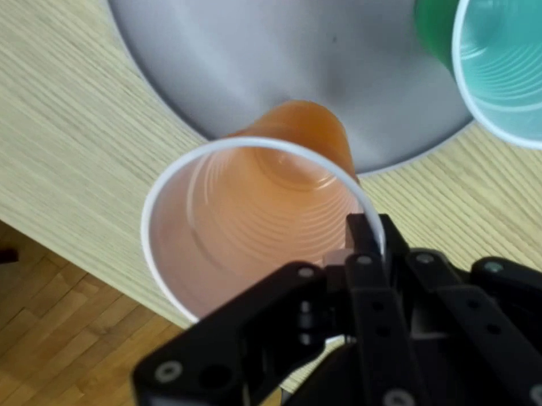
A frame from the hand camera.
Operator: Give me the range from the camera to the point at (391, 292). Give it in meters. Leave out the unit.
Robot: 0.104
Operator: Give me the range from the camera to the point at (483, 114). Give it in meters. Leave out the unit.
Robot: 0.159
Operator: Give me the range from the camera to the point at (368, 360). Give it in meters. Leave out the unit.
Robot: 0.080
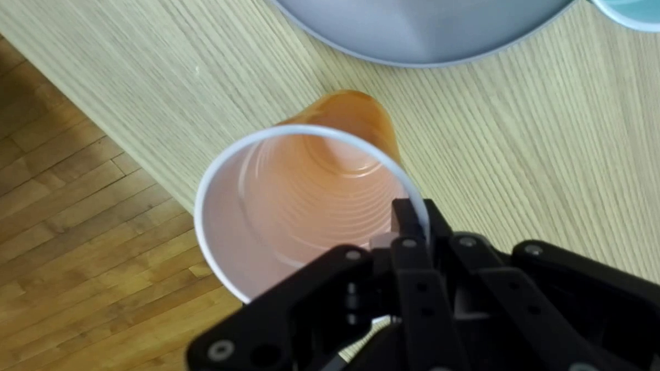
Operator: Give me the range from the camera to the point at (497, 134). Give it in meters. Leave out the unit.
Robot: 0.314
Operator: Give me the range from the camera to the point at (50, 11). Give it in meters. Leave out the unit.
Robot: 0.275
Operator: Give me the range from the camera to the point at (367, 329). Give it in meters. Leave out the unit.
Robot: 0.125
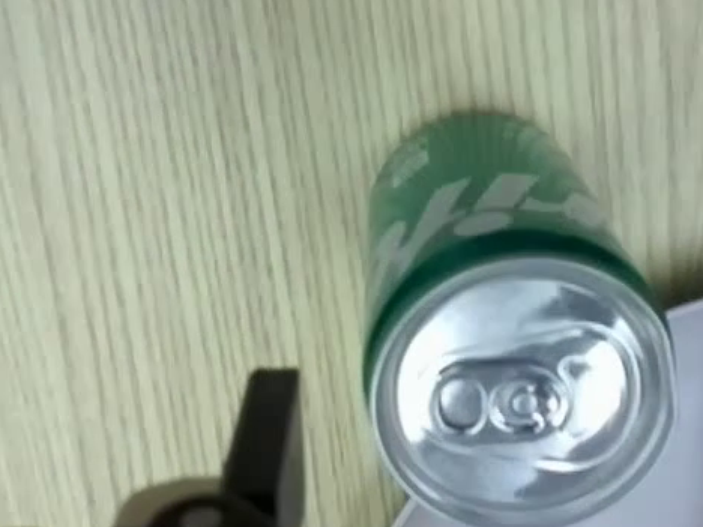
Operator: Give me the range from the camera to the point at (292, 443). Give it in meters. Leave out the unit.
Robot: 0.138
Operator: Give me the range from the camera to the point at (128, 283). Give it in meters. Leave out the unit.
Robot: 0.307
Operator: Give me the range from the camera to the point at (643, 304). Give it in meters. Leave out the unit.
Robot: 0.190
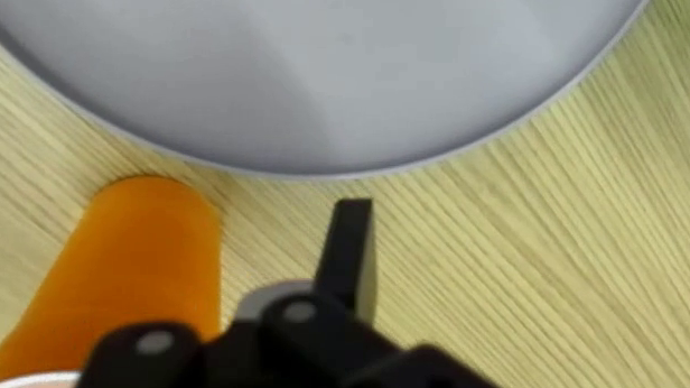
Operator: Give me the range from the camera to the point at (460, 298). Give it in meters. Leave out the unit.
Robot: 0.408
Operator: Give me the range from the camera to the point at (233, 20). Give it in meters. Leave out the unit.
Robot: 0.309
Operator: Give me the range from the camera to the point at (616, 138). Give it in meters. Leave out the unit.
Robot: 0.347
